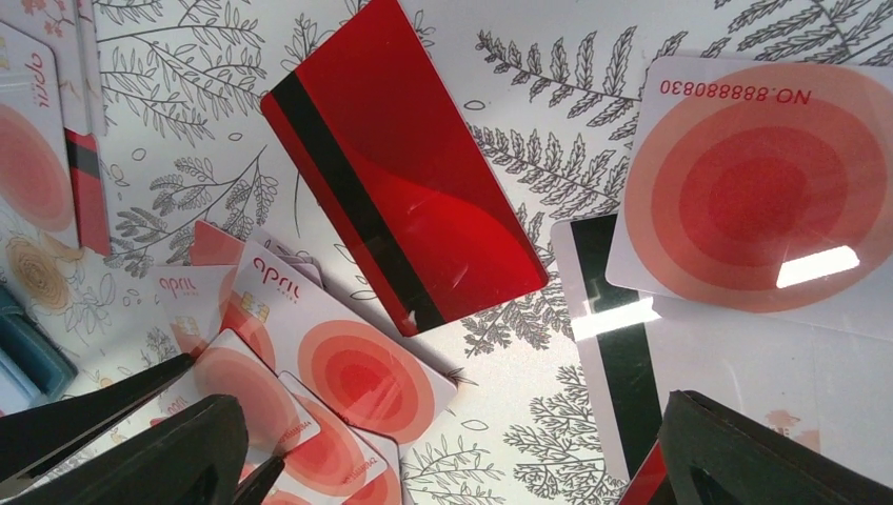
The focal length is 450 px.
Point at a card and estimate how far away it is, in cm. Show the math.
Position in the image: (754, 228)
Endpoints: (748, 310), (794, 64)
Size in pixels = sqrt((794 - 748)**2 + (310 - 64)**2) = 250 px
Physical size ~ 5.4 cm
Distance = focal length * physical size / size in pixels = 450 * 5.4 / 250 = 9.7 cm
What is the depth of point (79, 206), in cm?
18.3
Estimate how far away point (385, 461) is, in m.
0.173
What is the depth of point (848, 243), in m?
0.094
